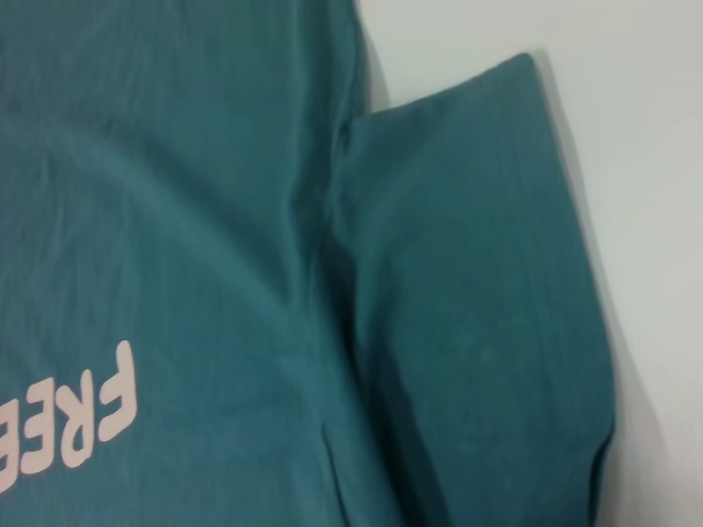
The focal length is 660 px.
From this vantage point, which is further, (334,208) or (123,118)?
(123,118)

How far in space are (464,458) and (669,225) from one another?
0.10 m

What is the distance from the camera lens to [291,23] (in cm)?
33.4

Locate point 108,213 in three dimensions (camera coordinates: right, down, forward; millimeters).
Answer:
(-149, -31, 400)

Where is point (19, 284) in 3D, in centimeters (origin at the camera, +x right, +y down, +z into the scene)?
(-22.7, 1.3, 45.0)

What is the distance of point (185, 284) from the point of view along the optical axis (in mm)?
337

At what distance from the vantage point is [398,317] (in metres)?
0.25

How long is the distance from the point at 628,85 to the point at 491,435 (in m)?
0.12

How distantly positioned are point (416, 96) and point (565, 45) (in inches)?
2.43

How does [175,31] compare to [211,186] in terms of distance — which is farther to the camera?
[175,31]

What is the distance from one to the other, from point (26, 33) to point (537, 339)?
509mm

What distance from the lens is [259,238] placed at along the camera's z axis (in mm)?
309

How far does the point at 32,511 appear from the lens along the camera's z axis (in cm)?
37.6

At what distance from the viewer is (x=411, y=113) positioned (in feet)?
0.89

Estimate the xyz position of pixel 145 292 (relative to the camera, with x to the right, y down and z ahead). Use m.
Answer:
(-0.113, 0.014, 0.357)

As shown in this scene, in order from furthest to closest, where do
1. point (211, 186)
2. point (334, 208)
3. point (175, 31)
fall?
point (175, 31) > point (211, 186) > point (334, 208)

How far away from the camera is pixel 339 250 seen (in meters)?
0.28

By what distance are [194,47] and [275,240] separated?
0.495ft

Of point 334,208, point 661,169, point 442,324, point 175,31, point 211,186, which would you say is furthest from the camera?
point 175,31

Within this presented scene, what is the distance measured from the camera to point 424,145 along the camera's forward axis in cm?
26.3

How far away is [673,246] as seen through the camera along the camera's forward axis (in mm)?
198

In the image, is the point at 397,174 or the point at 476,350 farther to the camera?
the point at 397,174

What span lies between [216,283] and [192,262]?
0.02m
